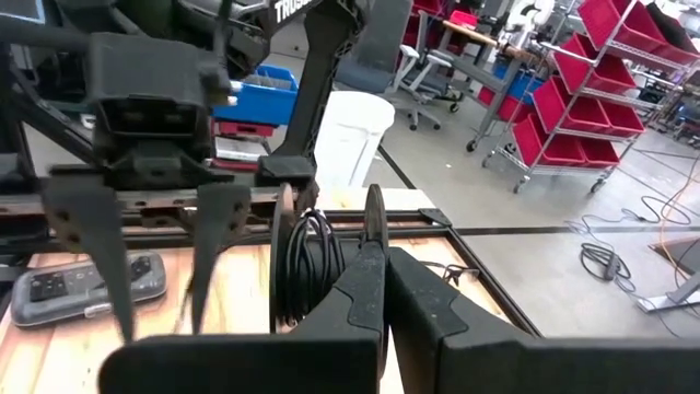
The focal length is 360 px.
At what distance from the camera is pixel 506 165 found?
340.9cm

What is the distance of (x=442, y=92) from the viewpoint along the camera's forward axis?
11.686ft

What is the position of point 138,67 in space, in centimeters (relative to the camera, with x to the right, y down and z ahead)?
(-9.0, -5.5, 14.7)

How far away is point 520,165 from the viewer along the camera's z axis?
307.3cm

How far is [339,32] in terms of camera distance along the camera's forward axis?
46.8 cm

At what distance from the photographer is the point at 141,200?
0.187m

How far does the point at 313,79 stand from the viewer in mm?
495

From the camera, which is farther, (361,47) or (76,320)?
(361,47)

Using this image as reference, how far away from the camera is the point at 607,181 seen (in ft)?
12.877

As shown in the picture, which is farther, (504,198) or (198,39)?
(504,198)

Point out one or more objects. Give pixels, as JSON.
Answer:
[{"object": "small coil", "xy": [310, 254]}]

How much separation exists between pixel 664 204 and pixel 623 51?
2.096 metres

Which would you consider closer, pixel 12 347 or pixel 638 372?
pixel 638 372

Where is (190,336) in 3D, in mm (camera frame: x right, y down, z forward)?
(-16, 14, 35)

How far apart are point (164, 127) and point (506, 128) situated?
3569 mm

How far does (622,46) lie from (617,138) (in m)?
0.962

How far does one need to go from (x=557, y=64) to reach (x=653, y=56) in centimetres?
68.7

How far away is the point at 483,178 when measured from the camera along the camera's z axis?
310.3 centimetres
